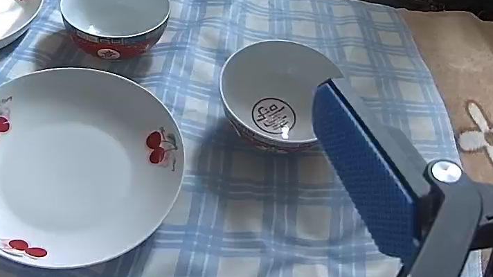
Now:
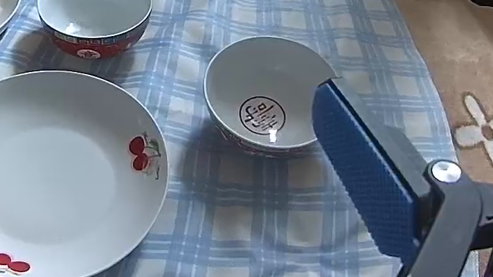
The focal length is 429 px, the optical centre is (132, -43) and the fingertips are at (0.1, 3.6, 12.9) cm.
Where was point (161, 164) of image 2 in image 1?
[177, 158]
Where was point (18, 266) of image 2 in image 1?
[35, 251]
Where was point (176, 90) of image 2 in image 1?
[191, 91]
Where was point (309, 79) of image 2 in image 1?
[318, 82]
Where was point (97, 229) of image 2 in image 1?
[113, 219]
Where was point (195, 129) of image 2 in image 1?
[210, 127]
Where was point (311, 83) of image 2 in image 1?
[314, 84]
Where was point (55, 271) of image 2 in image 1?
[71, 256]
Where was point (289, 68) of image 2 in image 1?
[299, 71]
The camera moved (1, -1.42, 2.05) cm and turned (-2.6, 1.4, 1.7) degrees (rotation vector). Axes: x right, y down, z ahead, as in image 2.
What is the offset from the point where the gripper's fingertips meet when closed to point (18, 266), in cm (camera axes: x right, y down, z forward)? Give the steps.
In image 1: (35, 251)
Lens distortion: too large to triangulate
Depth by eye: about 22.5 cm
Right of the camera: about -7.7 cm
Down from the camera: about 20.7 cm
Offset = (right, down, depth) - fingertips = (-7.7, 20.7, 22.5) - (0.1, 3.6, 12.9) = (-7.8, 17.1, 9.6) cm
Would closing now pinch that exact spot? no
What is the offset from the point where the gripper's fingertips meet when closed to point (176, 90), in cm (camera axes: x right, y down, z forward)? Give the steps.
In image 1: (191, 91)
Lens distortion: small
Corrected for the turn = (191, 91) rotated by (2.6, -1.4, -1.7) degrees = (183, 68)
Parallax in y = 68 - 90 = -22 px
Pixels from centre = 68 - (-43) = 111 px
Depth = (focal length * move down - pixels from centre * move ahead) / parallax = (429 * (-1.42) - 111 * 2.05) / (-22) = (-609.18 - 227.55) / (-22) = -836.73 / (-22) = 38.0 cm
Right of the camera: about 4.1 cm
Down from the camera: about 12.2 cm
Offset = (right, down, depth) - fingertips = (4.1, 12.2, 38.0) - (0.1, 3.6, 12.9) = (4.0, 8.6, 25.1) cm
Would closing now pinch that exact spot? no
